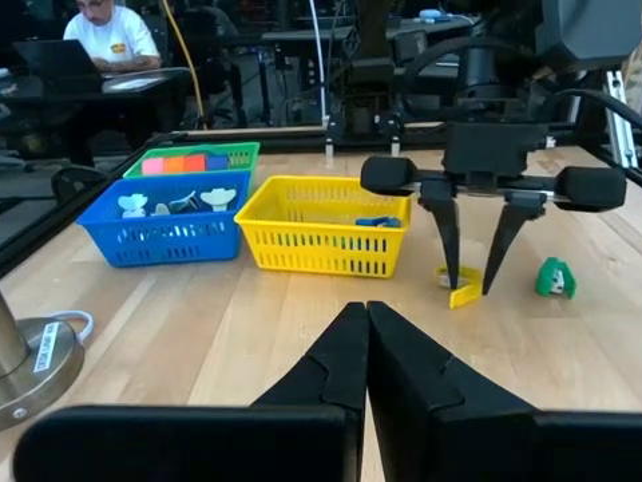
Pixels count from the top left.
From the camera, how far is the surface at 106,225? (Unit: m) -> 0.395 meters
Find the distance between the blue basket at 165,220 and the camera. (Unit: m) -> 0.395 meters
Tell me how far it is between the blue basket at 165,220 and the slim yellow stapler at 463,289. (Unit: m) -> 0.267 meters
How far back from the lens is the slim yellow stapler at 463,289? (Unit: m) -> 0.342 meters
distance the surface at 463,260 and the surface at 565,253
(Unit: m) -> 0.096 meters
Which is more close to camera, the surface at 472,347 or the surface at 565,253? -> the surface at 472,347
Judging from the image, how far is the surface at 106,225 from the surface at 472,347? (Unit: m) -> 0.329 meters
